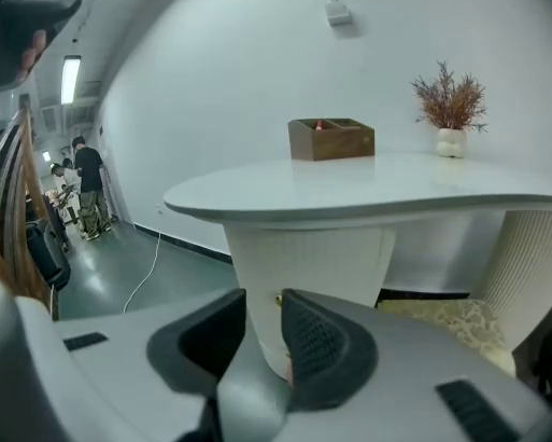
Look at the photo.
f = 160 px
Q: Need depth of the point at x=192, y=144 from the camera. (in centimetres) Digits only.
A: 90.3
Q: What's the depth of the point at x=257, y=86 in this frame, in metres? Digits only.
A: 0.603
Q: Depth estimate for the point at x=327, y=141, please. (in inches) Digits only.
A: 14.1
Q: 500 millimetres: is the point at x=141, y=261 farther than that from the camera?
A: Yes
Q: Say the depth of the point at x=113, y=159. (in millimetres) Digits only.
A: 1642
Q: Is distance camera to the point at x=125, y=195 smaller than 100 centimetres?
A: No
